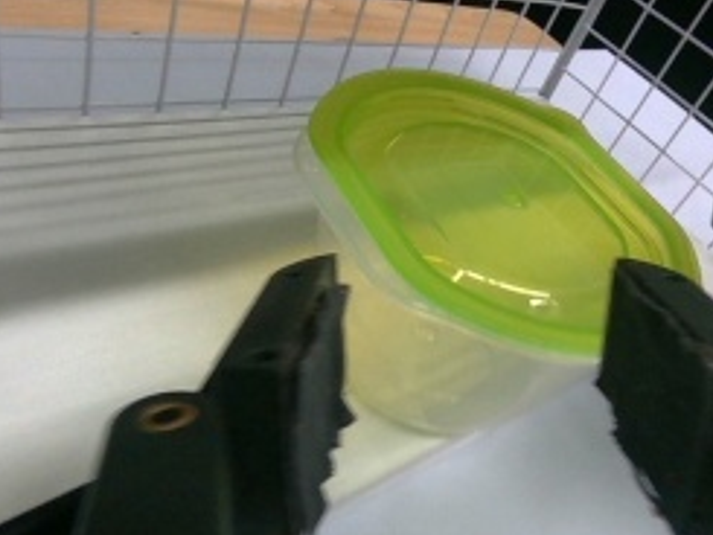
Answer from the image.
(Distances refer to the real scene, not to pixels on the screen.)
How far is point (615, 82) from point (513, 135)? Tell me briefly.
=> They're about 320 mm apart.
Compare the depth of point (615, 82) and point (595, 443); which is closer to the camera? Tell me briefly.
=> The closer one is point (595, 443).
Quick one: point (560, 457) nearer the lens than point (522, 266)?
=> no
